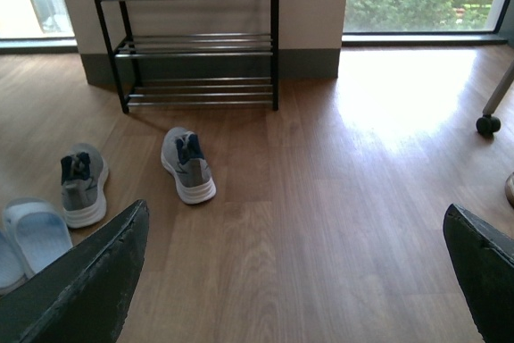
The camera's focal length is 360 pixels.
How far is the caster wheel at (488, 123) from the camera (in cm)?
103.3
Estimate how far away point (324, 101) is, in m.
1.194
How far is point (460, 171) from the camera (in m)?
0.898
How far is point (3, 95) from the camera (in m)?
1.220
